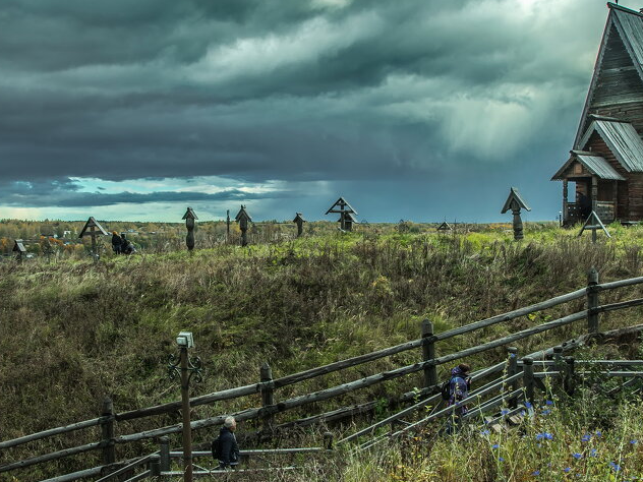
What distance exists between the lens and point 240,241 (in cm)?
2421

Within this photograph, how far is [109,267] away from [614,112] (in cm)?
2386

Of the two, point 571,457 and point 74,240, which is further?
point 74,240

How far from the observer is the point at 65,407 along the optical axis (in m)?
13.2

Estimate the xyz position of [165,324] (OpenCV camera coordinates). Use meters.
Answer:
(-3.59, 1.93, 15.66)

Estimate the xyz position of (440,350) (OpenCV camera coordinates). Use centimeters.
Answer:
(239, 222, 1395)

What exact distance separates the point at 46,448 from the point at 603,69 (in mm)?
29349

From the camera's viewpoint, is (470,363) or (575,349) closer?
(575,349)

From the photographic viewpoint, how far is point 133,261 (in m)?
21.2

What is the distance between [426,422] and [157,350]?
716 centimetres

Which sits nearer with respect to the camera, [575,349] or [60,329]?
[575,349]

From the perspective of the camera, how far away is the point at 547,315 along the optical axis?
1489 cm

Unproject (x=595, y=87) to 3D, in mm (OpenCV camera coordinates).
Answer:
(12694, -7071, 32604)

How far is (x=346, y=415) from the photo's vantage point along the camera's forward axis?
481 inches

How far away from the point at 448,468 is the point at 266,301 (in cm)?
1064

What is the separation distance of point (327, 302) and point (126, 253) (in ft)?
40.0

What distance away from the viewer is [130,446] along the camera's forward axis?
39.5 feet

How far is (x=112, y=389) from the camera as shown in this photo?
13660 millimetres

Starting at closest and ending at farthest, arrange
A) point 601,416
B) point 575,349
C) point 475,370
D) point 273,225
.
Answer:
1. point 601,416
2. point 575,349
3. point 475,370
4. point 273,225

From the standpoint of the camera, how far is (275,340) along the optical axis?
14822 millimetres

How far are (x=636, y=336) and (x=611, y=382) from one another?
3974 millimetres

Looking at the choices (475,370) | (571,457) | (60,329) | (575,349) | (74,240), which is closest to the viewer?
(571,457)

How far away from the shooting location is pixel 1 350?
1545 cm
